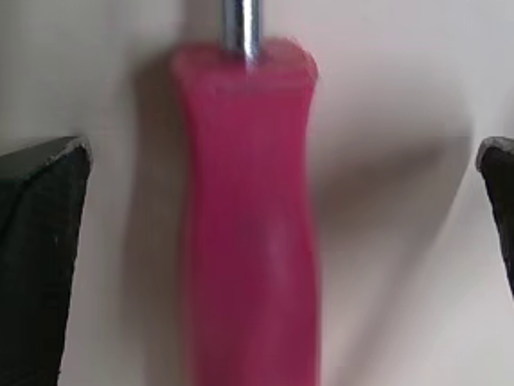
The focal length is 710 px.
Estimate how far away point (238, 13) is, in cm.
9.2
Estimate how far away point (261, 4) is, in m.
0.093
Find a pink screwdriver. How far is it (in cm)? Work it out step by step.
Position in the image: (245, 88)
Edge pixels: (186, 108), (310, 107)
Size in the image = √((310 - 186)² + (108 - 107)²) = 124 px
True size ≈ 1.6 cm
Depth = focal length · true size / size in the image = 710 · 1.6 / 124 = 9.2 cm
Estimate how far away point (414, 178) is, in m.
0.103
